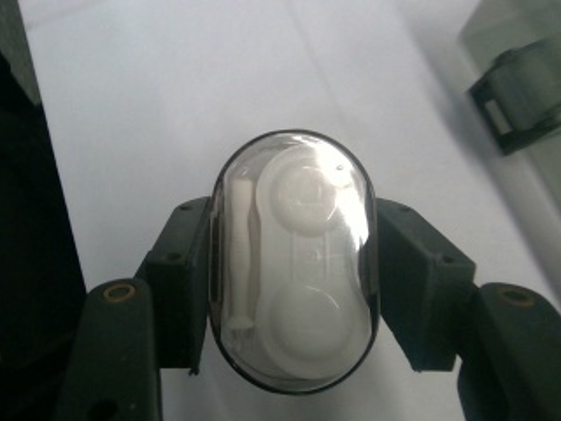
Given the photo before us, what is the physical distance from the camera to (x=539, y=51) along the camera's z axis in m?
0.11

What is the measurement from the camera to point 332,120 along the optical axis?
0.14m

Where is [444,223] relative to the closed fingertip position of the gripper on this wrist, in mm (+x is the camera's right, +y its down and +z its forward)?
(55, -2, 22)

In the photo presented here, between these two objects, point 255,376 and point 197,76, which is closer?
point 255,376

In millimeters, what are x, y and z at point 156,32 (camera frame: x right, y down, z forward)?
(-51, -73, 153)

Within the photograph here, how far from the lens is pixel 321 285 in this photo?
78 millimetres

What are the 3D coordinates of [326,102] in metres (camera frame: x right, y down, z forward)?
(0.017, -0.041, 0.146)

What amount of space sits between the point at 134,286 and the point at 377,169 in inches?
3.91

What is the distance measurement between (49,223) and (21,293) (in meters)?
0.03

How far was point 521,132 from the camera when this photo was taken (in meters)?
0.12

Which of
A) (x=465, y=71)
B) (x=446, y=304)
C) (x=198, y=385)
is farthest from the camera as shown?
(x=465, y=71)

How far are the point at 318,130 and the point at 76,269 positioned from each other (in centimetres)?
11.0

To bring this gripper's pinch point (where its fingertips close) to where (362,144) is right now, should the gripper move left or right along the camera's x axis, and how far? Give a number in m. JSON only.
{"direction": "right", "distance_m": 0.028}

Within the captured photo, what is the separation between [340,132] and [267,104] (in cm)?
3.0

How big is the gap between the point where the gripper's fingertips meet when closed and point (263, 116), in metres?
0.05

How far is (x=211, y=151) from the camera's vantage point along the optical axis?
0.14 m

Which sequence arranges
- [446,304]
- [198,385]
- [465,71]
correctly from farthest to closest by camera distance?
[465,71], [198,385], [446,304]

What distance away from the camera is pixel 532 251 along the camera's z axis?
0.13m

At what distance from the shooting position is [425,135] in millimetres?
142

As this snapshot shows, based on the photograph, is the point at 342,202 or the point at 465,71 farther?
the point at 465,71

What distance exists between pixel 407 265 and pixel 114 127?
12.0 cm

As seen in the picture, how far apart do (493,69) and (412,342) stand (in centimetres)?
9.3

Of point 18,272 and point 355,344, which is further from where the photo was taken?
point 18,272

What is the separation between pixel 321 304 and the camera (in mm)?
77

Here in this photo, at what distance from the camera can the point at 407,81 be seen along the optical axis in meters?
0.15

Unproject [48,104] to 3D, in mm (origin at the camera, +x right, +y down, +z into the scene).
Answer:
(-94, -43, 147)

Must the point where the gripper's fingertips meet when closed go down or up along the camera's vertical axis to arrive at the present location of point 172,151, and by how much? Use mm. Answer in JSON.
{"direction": "up", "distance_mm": 29}
